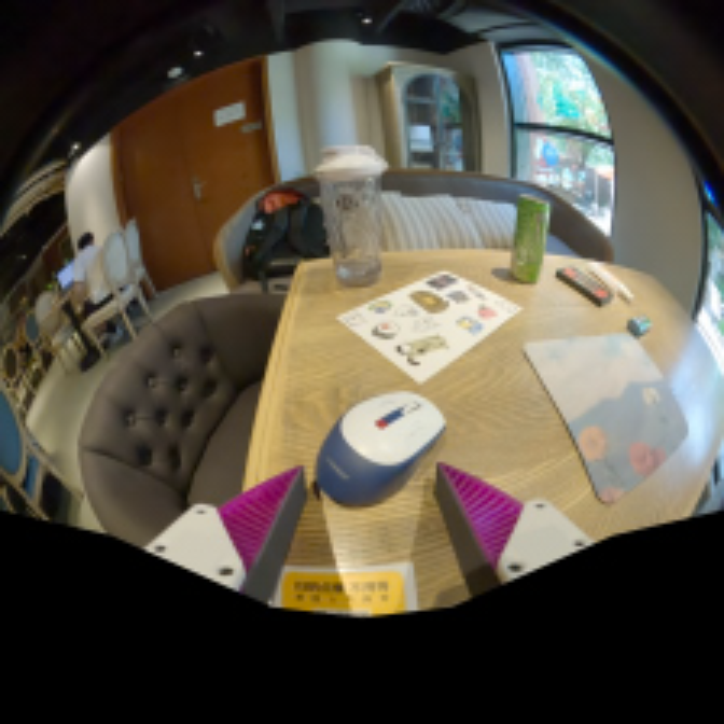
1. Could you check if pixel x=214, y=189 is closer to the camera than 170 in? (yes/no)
Yes.
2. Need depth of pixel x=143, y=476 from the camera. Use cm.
35.7 cm.
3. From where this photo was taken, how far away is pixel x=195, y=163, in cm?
I'd estimate 192.7 cm.
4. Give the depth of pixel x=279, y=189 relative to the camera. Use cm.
Approximately 125.1 cm.
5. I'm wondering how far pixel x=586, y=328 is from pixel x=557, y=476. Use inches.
My estimate is 10.3 in.
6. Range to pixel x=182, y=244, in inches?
About 97.3 in.
